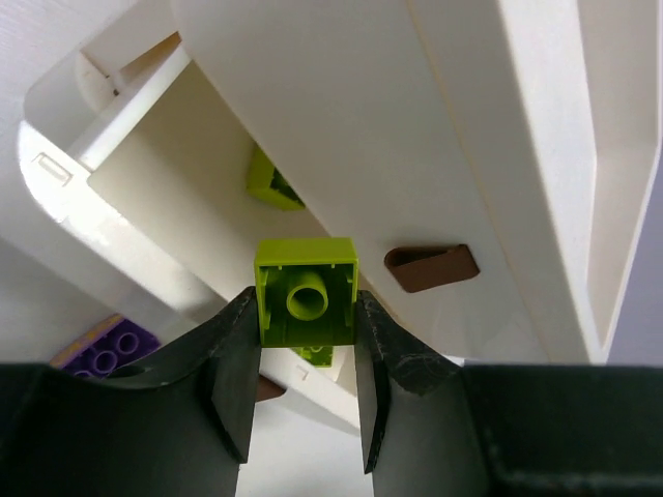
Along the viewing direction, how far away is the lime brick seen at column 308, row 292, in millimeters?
The depth is 143 millimetres.
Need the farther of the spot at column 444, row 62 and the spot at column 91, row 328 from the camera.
Probably the spot at column 91, row 328.
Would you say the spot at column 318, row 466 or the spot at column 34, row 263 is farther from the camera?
The spot at column 318, row 466 is the more distant one.
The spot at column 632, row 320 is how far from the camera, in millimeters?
Looks like 644 millimetres.
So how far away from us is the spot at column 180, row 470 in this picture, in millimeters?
The depth is 69 millimetres.
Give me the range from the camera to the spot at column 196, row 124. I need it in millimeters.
Depth: 207 millimetres.
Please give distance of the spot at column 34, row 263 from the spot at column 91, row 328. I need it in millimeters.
It's about 51 millimetres.
